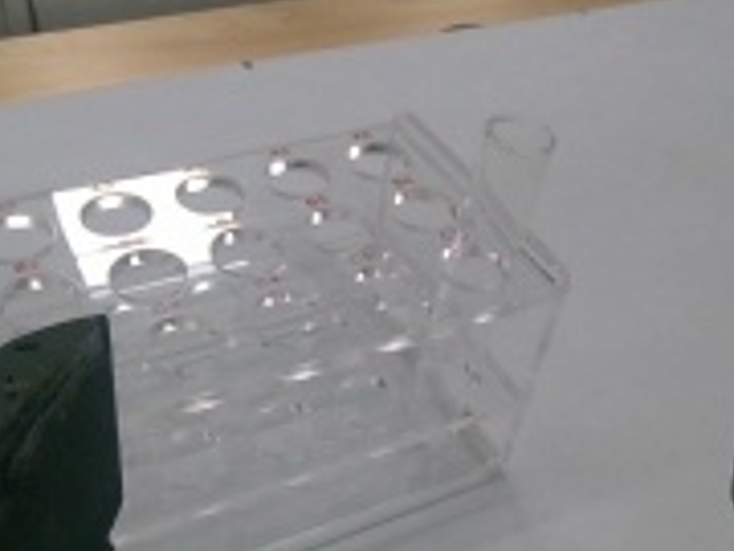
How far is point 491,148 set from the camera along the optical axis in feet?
0.620

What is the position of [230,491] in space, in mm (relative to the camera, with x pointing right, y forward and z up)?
(-33, 207, -52)

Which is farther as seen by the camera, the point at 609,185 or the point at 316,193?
the point at 609,185

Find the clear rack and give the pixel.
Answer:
(189, 316)

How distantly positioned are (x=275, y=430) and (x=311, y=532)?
0.153ft

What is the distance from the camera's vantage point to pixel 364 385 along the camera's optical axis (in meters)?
0.205

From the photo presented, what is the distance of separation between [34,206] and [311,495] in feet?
0.326

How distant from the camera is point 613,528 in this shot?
0.243 meters

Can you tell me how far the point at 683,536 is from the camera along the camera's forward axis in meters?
0.243

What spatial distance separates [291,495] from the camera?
22.0cm

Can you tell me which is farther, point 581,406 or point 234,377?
point 581,406

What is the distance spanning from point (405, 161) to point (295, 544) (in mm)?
106

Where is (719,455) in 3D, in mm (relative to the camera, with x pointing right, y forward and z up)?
(107, 269, -55)

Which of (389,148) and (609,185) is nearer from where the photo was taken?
(389,148)

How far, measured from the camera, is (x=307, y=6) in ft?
1.734

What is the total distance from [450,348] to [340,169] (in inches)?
2.37

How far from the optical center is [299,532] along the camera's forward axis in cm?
23.1

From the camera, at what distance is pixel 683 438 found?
0.272 meters
